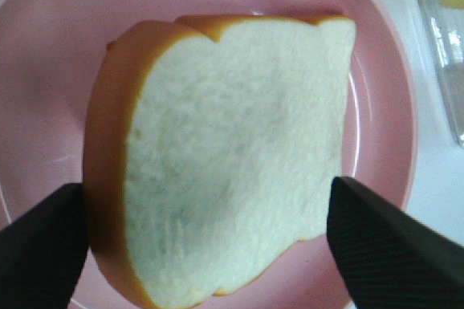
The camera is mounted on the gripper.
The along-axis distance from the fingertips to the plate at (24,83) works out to 0.050 m.
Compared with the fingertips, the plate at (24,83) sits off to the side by 0.071 m left.
